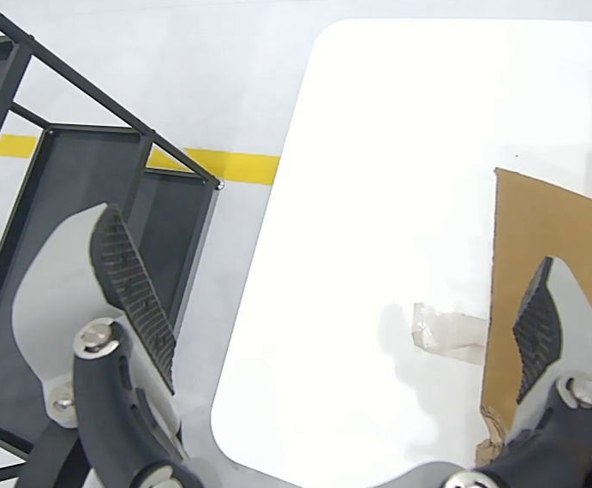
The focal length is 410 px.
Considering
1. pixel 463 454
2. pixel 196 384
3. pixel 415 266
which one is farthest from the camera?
pixel 196 384

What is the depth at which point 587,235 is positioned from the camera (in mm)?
244

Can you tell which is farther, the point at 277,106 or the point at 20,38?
the point at 277,106

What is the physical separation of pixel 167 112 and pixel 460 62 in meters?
1.162

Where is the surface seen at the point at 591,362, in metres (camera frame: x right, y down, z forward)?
(0.068, 0.027, 0.090)

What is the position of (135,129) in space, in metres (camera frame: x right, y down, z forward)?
(-0.373, -0.266, 0.955)

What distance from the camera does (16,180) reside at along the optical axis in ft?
5.268

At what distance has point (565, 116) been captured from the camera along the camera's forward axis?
0.444 meters

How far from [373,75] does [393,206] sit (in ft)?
0.611

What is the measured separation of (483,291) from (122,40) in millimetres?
1694

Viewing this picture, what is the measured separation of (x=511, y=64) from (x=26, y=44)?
2.521 ft

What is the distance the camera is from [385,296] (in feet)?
1.505

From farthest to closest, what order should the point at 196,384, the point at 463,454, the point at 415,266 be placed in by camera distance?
the point at 196,384 > the point at 415,266 > the point at 463,454

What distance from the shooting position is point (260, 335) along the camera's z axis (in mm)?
492

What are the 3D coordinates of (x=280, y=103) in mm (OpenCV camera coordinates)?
(-49, -448, 1291)

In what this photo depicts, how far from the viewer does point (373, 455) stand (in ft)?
1.383

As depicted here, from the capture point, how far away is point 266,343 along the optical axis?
1.596 ft

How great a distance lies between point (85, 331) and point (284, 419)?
408 millimetres

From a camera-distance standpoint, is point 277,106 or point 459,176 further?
point 277,106

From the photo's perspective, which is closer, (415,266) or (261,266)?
(415,266)

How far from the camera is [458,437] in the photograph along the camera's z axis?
15.81 inches

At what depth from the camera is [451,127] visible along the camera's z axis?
1.583ft

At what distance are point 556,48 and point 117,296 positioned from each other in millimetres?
567
